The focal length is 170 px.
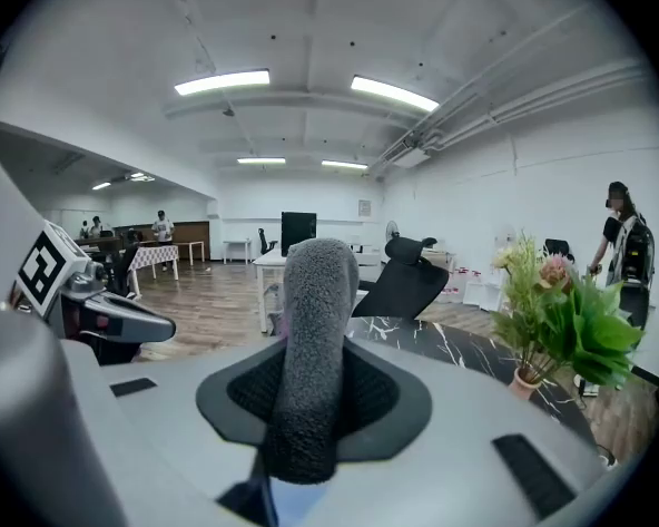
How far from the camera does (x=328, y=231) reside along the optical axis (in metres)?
5.279

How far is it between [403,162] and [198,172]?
5244mm

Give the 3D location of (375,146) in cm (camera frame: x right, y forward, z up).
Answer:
(123.5, 374.5, 301.5)

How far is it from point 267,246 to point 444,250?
15.774 ft

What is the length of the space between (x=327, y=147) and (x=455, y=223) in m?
3.563

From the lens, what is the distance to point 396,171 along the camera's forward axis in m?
4.468

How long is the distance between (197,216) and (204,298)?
347.7cm

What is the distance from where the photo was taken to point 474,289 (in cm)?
223.0

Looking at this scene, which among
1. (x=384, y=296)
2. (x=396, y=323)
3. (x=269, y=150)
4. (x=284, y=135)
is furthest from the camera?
(x=269, y=150)

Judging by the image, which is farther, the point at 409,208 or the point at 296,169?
the point at 296,169

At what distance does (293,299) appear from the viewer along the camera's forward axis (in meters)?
0.091

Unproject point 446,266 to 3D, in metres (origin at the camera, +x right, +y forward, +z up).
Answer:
(2.139, 2.745, -0.079)

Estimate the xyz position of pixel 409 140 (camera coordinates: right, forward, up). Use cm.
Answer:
(165.4, 277.7, 246.2)

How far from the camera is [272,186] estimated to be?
15.376 feet

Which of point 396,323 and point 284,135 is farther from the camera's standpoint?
point 284,135

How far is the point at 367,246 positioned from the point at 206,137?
17.748 feet

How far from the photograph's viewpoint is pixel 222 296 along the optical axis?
95.21 inches

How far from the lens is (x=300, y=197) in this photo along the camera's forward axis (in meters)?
4.907

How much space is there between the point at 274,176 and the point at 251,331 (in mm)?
4611

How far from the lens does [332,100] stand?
2.261 meters

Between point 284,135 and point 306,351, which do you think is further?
point 284,135

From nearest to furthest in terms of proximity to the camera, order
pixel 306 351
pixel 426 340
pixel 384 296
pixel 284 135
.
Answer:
pixel 306 351
pixel 426 340
pixel 384 296
pixel 284 135

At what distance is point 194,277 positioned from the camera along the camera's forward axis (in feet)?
10.399
